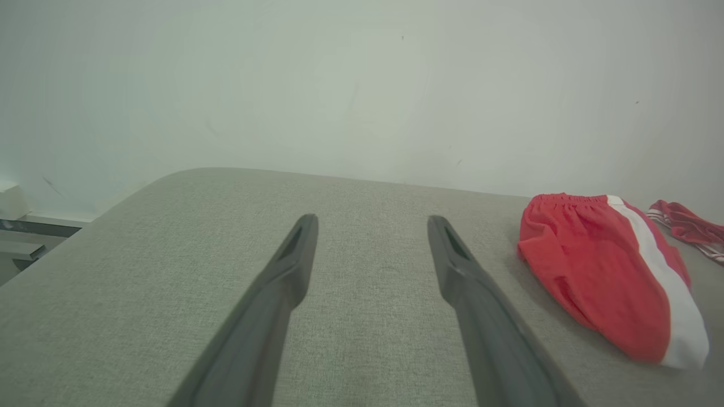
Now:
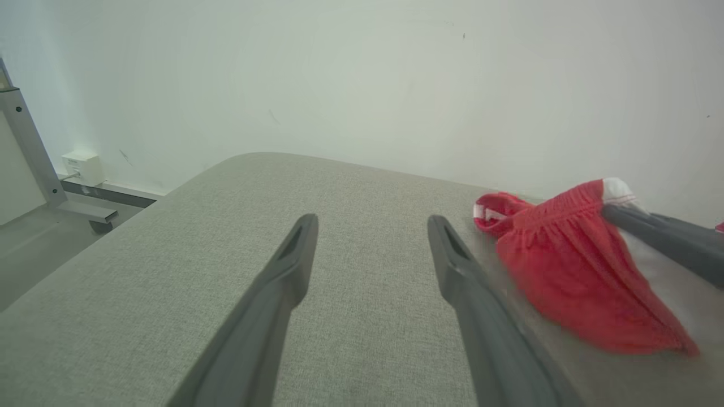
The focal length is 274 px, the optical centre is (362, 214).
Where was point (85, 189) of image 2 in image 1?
[7, 223]
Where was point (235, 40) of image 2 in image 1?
[160, 50]
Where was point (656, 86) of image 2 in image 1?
[584, 78]
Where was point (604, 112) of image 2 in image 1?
[539, 106]
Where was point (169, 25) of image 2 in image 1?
[85, 37]
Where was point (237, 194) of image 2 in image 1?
[162, 219]
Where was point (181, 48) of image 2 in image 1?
[101, 61]
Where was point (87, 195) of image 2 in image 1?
[10, 230]
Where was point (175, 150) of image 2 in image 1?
[105, 172]
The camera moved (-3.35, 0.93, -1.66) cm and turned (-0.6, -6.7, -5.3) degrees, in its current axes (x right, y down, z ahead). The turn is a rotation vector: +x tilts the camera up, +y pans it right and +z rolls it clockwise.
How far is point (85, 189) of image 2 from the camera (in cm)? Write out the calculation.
In image 1: (7, 223)
Lens distortion: too large to triangulate
Estimated depth ≈ 82.1 cm
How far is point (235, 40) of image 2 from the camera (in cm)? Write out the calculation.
In image 1: (160, 50)
Lens distortion: too large to triangulate
Estimated depth ≈ 59.6 cm
